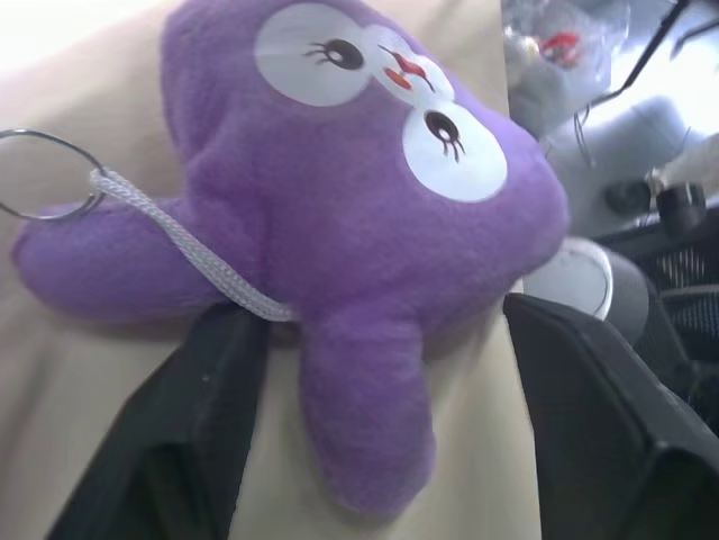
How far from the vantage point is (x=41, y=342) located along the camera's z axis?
0.09 meters

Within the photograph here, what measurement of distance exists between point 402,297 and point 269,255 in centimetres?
2.9

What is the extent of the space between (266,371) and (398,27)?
0.09 metres

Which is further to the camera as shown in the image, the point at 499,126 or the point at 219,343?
the point at 499,126

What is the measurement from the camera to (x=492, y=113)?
0.12m

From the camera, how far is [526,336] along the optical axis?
0.311 ft

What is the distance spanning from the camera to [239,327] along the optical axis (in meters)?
0.08

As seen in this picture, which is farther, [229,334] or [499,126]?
[499,126]

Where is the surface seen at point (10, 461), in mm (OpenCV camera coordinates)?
(-66, 37, 83)

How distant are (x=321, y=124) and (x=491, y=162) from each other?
0.139 ft

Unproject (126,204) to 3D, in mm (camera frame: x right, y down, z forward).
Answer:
(-46, -13, 87)

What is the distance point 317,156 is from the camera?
3.49 inches

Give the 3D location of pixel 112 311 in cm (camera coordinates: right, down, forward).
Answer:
(-5.0, 0.8, 8.9)

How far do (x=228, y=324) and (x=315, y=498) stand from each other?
0.04m

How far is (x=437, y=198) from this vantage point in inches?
3.74

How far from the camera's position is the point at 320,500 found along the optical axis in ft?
0.30

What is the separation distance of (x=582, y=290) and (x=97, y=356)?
223 mm

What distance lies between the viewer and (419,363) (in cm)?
8.7

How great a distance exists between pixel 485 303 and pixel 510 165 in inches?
1.46

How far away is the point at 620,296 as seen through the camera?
23.6 cm
